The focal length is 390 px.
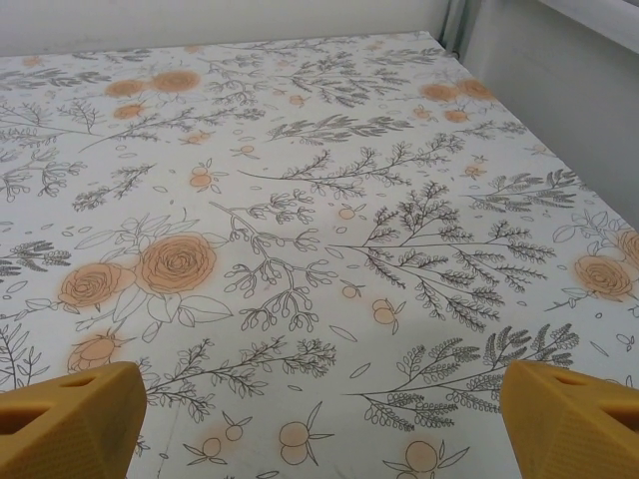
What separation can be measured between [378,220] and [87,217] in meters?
0.17

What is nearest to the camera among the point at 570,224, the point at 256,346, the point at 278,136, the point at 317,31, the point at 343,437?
the point at 343,437

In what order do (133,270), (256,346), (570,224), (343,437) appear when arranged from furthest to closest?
(570,224), (133,270), (256,346), (343,437)

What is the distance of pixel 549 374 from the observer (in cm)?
8.2

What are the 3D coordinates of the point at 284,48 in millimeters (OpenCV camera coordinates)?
(-36, -188, 386)

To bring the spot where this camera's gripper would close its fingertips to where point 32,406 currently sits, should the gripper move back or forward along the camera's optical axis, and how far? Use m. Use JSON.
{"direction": "back", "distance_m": 0.022}

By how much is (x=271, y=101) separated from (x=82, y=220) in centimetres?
16.8

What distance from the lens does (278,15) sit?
422 millimetres

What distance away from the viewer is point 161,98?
31.4 cm

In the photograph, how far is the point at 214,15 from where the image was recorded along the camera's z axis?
40.7 centimetres

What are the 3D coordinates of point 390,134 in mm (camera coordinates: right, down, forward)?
(52, -77, 289)

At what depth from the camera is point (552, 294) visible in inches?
7.70

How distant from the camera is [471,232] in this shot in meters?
0.22

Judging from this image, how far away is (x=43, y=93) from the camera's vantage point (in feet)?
1.03

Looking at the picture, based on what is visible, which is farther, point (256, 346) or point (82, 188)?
point (82, 188)

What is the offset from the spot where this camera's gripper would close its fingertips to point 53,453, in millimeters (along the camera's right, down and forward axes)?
(-45, 1, -29)

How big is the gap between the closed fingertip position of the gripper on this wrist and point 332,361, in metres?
0.08

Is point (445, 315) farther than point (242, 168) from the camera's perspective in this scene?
No

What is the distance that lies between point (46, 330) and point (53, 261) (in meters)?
0.04

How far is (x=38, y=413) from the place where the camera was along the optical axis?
7.1 cm

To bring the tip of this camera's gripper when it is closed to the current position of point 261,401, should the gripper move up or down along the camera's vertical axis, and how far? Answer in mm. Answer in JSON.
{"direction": "down", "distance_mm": 31}

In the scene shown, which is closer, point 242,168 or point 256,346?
point 256,346

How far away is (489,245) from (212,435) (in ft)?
0.55

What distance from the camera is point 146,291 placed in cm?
18.9

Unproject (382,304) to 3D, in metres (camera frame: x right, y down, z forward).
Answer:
(0.030, 0.032, 0.189)

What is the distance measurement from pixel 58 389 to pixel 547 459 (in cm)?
9.8

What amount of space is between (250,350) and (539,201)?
0.20 meters
